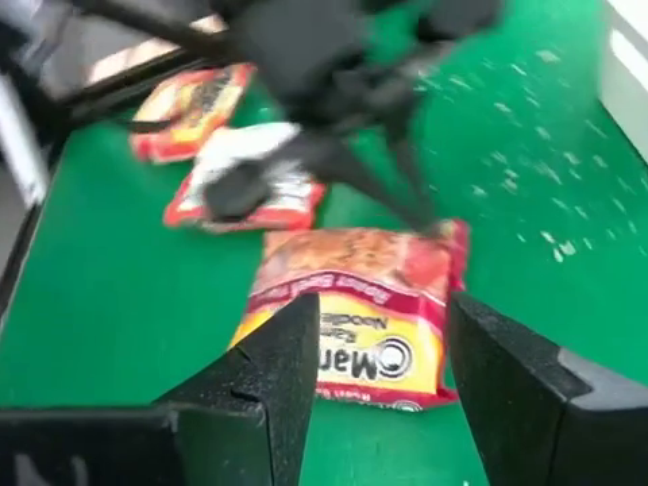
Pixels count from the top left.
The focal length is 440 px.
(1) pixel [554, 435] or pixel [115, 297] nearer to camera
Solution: Pixel [554, 435]
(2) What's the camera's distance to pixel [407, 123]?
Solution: 221 mm
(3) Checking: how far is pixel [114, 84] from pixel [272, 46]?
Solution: 481 mm
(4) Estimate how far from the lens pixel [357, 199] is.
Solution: 335 mm
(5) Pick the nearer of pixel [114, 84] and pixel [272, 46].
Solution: Pixel [272, 46]
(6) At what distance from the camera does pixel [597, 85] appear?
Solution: 328 mm
